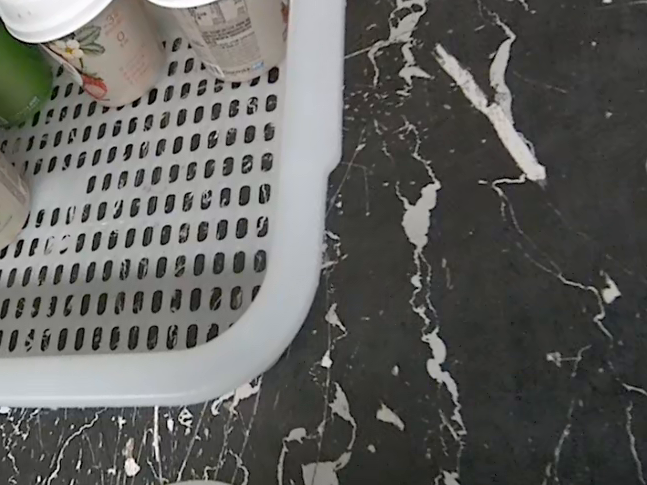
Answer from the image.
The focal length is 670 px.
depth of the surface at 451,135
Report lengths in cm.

30.5cm

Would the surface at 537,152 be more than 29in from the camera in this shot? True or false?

false

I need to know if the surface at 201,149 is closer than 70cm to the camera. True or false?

true

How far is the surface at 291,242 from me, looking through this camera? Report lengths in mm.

176mm

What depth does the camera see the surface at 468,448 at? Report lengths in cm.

25.0cm

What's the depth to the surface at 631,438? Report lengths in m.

0.242m

